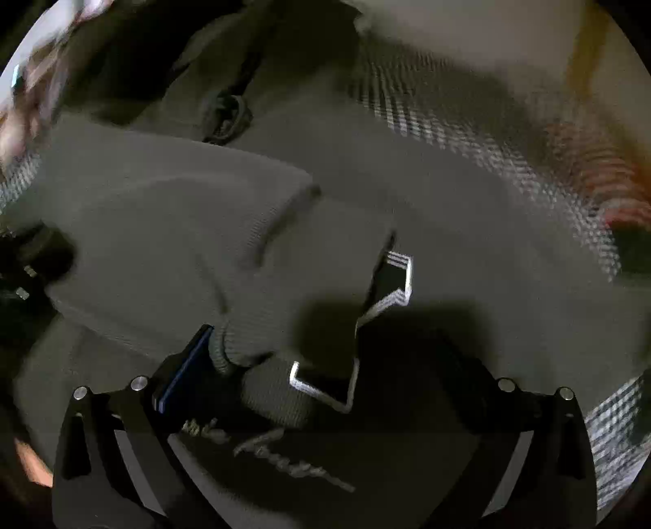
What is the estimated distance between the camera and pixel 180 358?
0.081m
